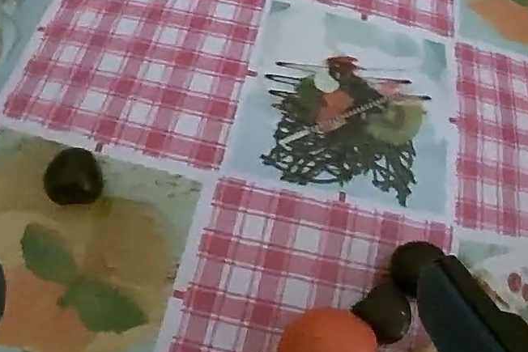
Identify the direction, left or right, in which the dark fruit at (x=74, y=181) must move to be horizontally centred in the picture.
right
Is the dark fruit at (x=74, y=181) broader than 60 mm? (Y/N)
N.
